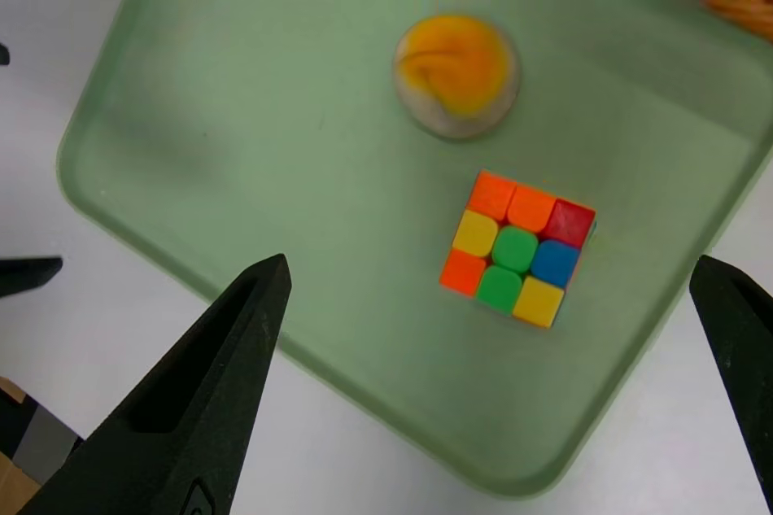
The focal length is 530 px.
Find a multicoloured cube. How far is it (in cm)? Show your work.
Pixel: (517, 247)
Endpoints: (493, 309), (540, 190)
Size in the image = √((540 − 493)² + (309 − 190)²) = 128 px
Actual size ≈ 5.6 cm
Distance from the camera = focal length × actual size ÷ size in the image = 530 × 5.6 ÷ 128 = 23.2 cm
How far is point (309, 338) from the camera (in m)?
0.32
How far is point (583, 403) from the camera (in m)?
0.28
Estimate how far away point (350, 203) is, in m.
0.31
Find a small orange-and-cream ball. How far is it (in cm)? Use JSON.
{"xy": [454, 72], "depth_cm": 25.5}
